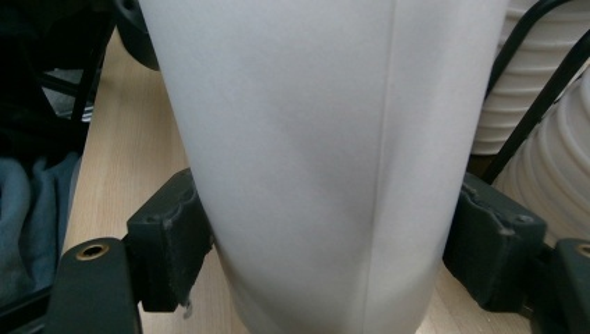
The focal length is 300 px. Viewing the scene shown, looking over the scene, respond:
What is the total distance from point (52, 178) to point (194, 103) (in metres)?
0.28

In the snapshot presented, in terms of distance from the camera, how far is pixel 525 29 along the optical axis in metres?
0.14

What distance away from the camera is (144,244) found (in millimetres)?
66

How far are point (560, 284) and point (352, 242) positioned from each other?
0.128 ft

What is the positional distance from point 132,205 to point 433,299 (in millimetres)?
217

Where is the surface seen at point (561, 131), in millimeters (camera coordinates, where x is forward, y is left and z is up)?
(121, -107, 14)

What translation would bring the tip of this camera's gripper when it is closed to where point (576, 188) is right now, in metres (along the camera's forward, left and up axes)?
(0.003, -0.100, -0.002)

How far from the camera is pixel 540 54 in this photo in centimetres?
14.6

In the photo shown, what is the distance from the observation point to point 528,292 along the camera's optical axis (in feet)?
0.22

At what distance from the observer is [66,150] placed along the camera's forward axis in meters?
0.30

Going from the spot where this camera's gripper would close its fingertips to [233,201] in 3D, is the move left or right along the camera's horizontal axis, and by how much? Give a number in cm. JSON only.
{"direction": "left", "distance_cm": 2.2}

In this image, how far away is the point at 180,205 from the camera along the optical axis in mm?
72

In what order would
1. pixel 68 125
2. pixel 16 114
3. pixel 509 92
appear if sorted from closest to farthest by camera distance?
1. pixel 509 92
2. pixel 16 114
3. pixel 68 125

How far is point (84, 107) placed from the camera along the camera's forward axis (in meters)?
0.31

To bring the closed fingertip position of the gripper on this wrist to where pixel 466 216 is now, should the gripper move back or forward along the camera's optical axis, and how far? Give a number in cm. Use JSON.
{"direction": "back", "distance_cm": 3.7}

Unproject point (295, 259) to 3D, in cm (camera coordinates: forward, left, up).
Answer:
(6.5, 0.0, -2.0)

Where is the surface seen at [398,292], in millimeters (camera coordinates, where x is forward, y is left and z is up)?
(72, -25, -30)

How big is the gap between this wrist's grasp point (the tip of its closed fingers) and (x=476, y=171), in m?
0.15

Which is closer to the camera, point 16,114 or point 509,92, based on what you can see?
point 509,92

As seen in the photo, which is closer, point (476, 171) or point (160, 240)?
point (160, 240)

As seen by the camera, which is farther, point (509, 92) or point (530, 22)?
point (509, 92)

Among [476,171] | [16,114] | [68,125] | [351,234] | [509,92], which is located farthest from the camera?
[68,125]

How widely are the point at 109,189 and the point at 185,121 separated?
0.22m

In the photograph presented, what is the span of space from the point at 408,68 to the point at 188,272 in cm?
6.6

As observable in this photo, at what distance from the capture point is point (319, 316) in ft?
0.24

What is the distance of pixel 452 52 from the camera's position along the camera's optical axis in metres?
0.05

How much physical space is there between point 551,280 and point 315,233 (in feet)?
0.16
